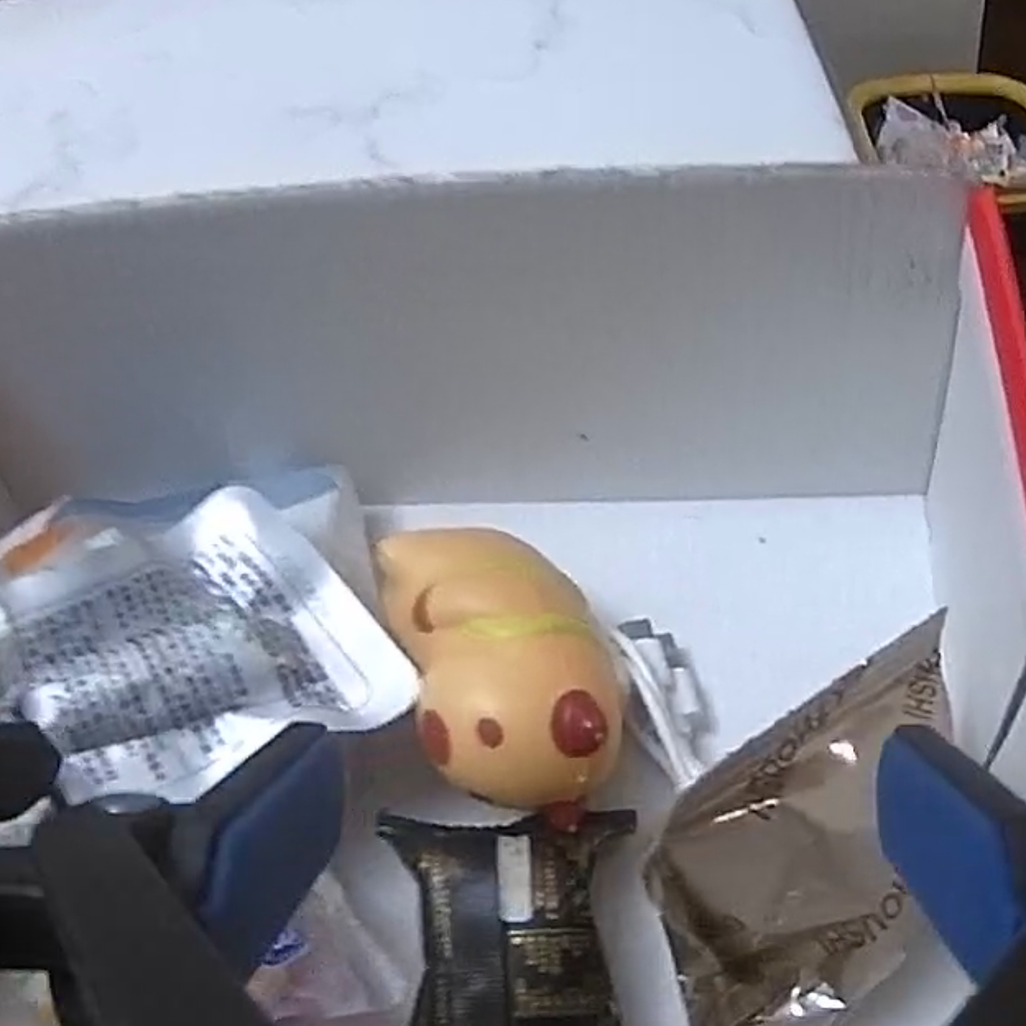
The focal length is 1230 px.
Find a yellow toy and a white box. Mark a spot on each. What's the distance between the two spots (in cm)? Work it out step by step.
Yellow toy: pixel (520, 714), depth ≈ 24.4 cm
White box: pixel (757, 402), depth ≈ 31.0 cm
Offset across the image ≈ 8.6 cm
Depth offset = 31.0 − 24.4 = 6.6 cm
Total distance = √(offset across the image² + depth offset²) = √(8.6² + 6.6²) = 10.8 cm
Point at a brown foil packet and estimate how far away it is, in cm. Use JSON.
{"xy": [520, 995], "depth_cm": 22.5}
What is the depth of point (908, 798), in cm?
11.9
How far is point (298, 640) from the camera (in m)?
0.262
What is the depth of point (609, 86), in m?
0.485
